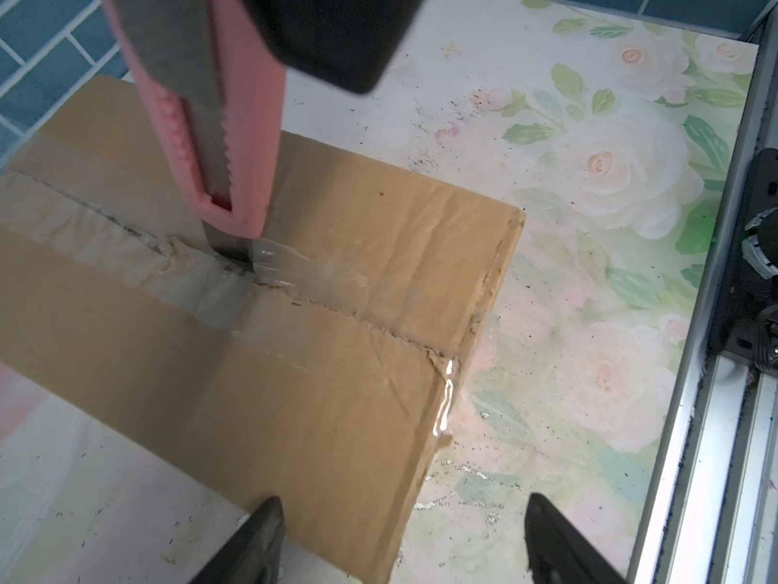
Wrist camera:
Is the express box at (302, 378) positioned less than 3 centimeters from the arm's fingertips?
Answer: no
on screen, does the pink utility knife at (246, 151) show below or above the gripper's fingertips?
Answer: above
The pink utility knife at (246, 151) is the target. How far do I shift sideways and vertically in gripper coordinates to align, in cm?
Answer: left 3.3 centimeters and up 8.6 centimeters
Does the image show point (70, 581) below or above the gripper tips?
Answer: below
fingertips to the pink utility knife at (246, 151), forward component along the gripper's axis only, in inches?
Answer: about 0.7 inches
